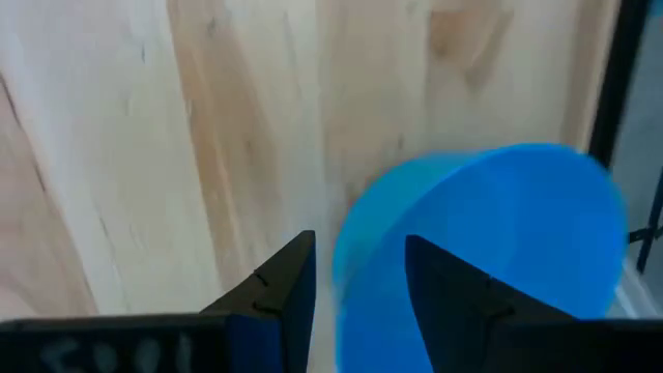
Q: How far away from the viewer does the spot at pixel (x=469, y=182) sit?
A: Around 145 mm.
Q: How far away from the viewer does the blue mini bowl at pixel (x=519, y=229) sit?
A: Around 150 mm.
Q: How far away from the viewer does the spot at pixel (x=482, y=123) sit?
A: Around 152 mm.
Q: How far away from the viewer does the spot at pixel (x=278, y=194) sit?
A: Around 131 mm.
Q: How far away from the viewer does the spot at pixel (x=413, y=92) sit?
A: Around 136 mm.
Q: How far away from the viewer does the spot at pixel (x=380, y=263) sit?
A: Around 150 mm.
